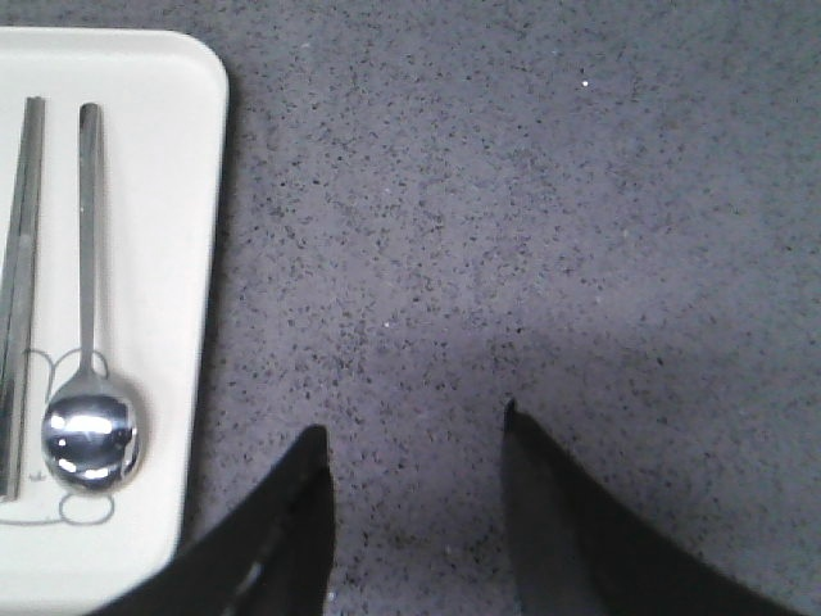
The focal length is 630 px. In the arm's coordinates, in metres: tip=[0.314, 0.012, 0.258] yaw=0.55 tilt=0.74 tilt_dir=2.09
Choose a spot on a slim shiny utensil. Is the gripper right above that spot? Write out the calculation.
Slim shiny utensil: at (21, 243)
Going straight down, the gripper lands at: (412, 510)
Error right in the image ≈ -0.170 m
Error up in the image ≈ 0.113 m
Image right, in the arm's axes = (cos(yaw), sin(yaw)) = (cos(0.55), sin(0.55)) = (0.853, 0.523)
Image up, in the arm's axes = (-sin(yaw), cos(yaw)) = (-0.523, 0.853)
Move = error right × image right + error up × image up = -0.170 × (0.853, 0.523) + 0.113 × (-0.523, 0.853) = (-0.204, 0.007) m
Goal = tip + move = (0.314, 0.012) + (-0.204, 0.007) = (0.110, 0.019) m
Length of the move = √((-0.204)² + 0.007²) = 0.204 m
Lined up (within 0.02 m)? 0.204 ≥ 0.02, so no
